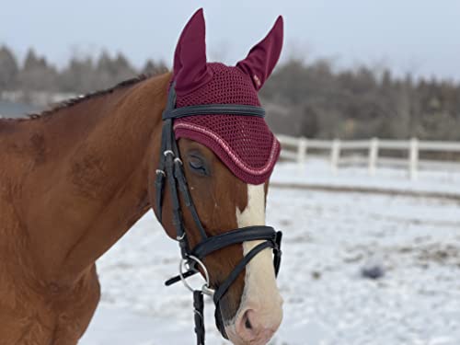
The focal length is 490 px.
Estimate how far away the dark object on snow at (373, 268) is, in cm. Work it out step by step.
Endpoints: (360, 270), (384, 270)
Real size ≈ 30.9 cm
Size in the image = 384 − 360 = 24 px
Distance from the camera = focal length × real size ÷ size in the image = 490 × 30.9 ÷ 24 = 630.9 cm
